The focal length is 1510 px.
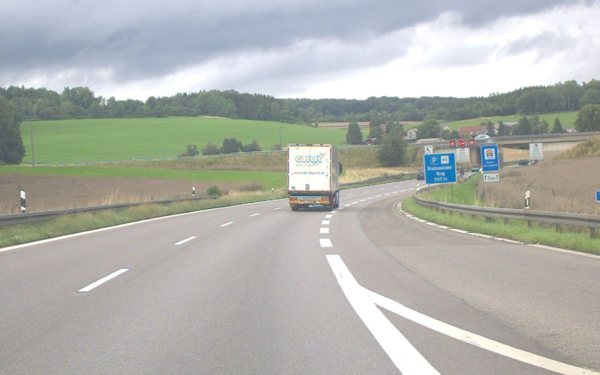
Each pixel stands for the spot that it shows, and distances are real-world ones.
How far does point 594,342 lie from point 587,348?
1.83ft

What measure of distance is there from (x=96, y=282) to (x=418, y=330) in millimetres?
8321

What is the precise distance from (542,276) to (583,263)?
4.59 m

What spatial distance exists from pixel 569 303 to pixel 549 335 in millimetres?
4284

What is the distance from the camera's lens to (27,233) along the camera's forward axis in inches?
1569

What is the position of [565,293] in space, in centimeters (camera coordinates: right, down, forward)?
(379, 150, 2165)

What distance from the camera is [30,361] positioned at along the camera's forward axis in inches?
511

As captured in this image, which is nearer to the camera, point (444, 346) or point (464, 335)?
point (444, 346)

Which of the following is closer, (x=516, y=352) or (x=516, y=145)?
(x=516, y=352)

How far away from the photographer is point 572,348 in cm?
1454

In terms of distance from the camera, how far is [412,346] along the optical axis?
14634 millimetres

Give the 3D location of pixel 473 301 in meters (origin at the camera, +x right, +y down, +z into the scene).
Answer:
(2.30, 1.51, 20.09)

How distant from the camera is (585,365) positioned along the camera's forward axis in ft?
43.2

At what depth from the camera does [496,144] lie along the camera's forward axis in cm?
5265

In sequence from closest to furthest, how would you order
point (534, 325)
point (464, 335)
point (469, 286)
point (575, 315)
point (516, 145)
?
point (464, 335)
point (534, 325)
point (575, 315)
point (469, 286)
point (516, 145)

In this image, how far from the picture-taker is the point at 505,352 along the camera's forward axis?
14103 mm

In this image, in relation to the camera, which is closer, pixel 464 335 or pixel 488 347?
pixel 488 347

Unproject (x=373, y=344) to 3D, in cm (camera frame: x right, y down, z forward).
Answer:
(72, 151, 1467)

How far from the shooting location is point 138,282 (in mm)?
23612

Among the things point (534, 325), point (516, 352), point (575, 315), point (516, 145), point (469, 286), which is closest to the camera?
point (516, 352)

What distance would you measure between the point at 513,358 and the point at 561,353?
520 millimetres

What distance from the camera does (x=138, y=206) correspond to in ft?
210

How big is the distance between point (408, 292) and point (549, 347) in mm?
7463
